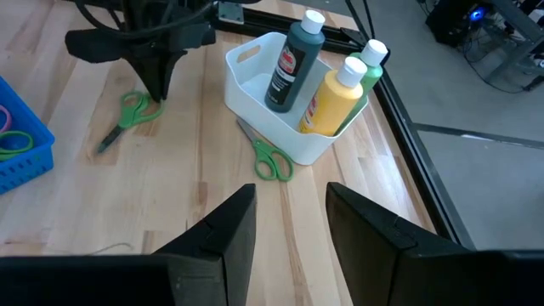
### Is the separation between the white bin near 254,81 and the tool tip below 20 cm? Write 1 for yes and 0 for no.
0

